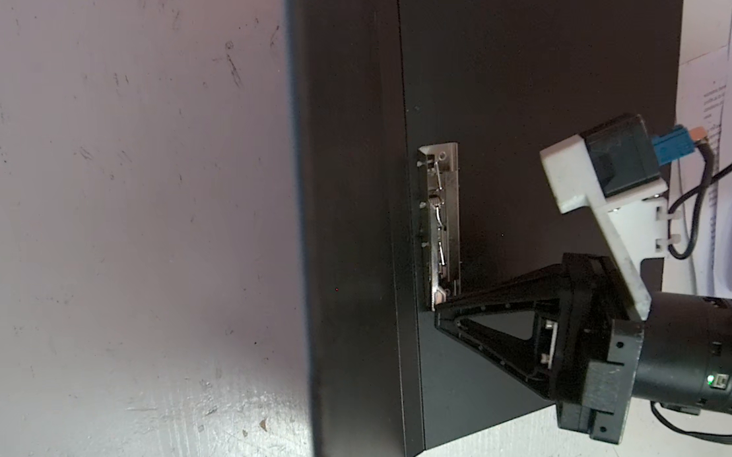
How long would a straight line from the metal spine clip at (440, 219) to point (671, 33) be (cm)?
23.5 centimetres
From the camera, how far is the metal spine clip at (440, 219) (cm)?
29.6 centimetres
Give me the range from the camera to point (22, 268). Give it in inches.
8.0 inches
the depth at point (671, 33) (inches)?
14.7 inches
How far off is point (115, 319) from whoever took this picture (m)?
0.224 metres
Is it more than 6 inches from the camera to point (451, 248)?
Yep
